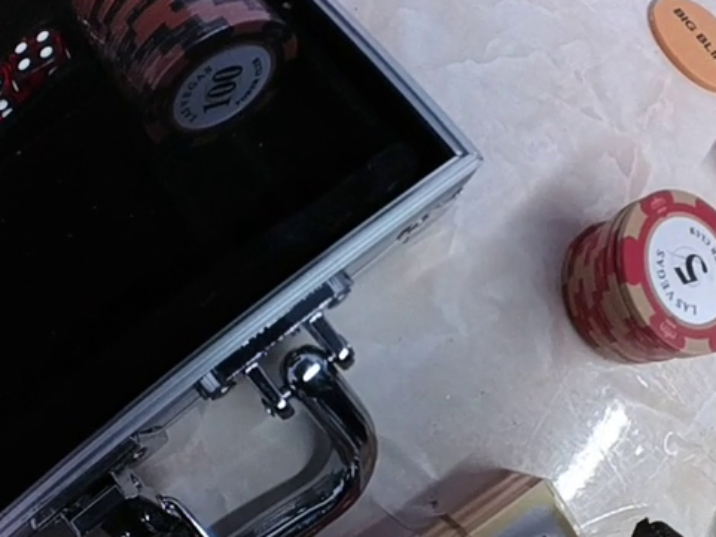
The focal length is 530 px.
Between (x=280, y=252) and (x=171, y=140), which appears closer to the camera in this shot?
(x=280, y=252)

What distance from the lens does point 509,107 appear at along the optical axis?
0.488 feet

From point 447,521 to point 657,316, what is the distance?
6.6 cm

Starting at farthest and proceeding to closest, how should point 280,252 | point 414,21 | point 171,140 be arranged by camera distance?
1. point 414,21
2. point 171,140
3. point 280,252

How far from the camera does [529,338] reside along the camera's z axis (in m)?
0.13

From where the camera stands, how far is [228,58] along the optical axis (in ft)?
0.34

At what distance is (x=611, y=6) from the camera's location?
0.17 metres

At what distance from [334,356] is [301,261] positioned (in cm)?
1.9

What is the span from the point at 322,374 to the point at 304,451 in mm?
31

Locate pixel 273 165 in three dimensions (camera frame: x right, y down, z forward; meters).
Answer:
(-0.021, -0.026, 0.129)

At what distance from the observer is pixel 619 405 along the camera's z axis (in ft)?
0.42

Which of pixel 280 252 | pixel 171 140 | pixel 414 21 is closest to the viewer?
pixel 280 252

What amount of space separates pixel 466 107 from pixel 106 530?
0.14m

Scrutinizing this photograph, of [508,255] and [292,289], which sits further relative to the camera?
[508,255]

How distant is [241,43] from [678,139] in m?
0.14

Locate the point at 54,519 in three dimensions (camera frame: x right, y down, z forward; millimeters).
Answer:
(-60, 47, 82)

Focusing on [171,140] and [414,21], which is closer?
[171,140]

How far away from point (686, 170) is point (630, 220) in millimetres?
73

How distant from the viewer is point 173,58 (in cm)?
9.4

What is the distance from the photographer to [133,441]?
0.09m

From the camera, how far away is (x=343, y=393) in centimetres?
9.8

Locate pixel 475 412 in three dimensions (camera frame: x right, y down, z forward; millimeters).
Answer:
(29, 35, 123)

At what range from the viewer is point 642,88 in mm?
159
